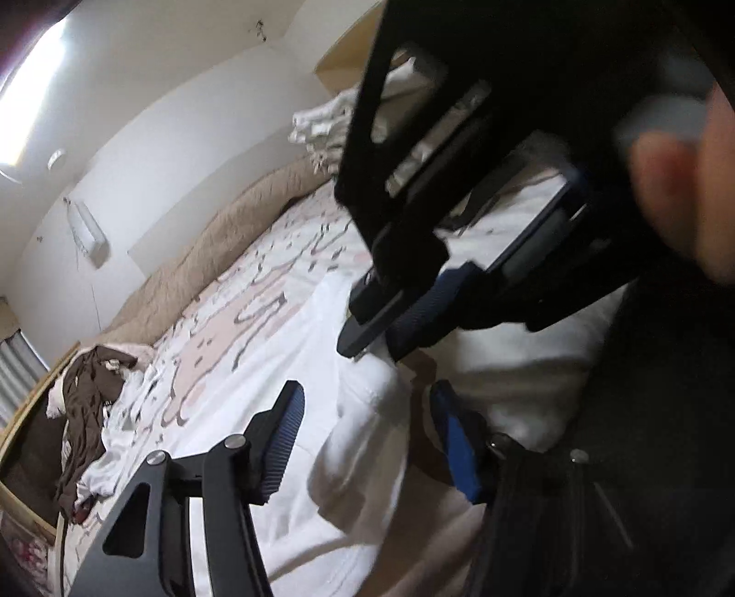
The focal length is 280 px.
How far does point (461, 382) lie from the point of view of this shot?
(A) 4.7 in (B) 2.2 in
A
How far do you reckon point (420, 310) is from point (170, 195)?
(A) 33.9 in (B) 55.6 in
B
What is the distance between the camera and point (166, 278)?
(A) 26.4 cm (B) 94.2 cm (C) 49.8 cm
B
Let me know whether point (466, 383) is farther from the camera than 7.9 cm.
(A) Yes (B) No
A
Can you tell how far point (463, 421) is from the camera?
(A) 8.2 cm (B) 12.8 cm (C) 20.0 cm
A
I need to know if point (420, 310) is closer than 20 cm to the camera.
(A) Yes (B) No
A
